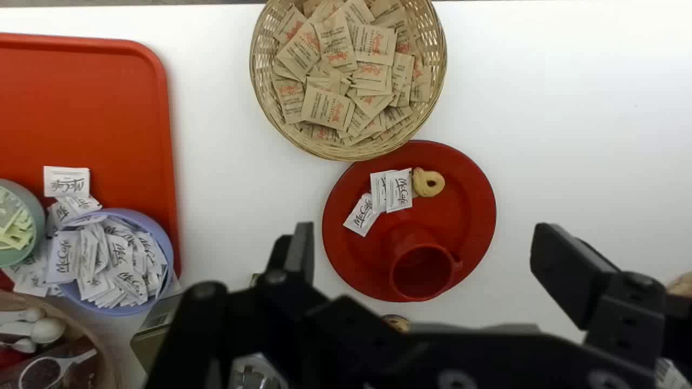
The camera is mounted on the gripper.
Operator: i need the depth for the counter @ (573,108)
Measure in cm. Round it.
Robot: 57
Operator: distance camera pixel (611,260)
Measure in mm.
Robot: 665
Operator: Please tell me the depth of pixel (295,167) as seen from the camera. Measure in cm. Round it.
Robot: 58
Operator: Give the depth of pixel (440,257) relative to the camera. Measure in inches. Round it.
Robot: 23
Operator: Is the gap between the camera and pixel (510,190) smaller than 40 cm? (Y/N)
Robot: N
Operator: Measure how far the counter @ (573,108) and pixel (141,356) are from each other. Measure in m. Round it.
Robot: 0.69
